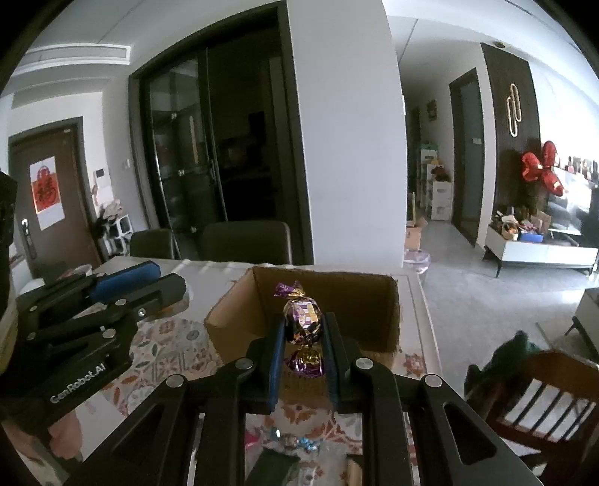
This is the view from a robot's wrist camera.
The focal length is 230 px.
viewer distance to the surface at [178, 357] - 391mm
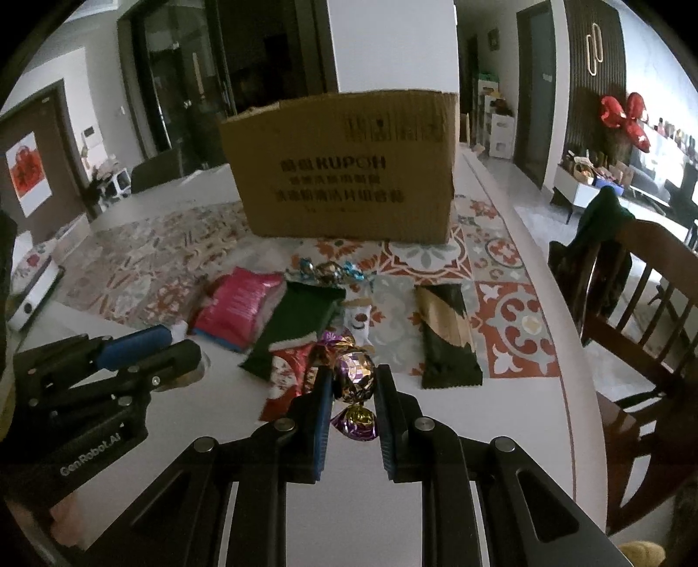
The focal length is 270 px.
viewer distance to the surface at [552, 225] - 1579mm
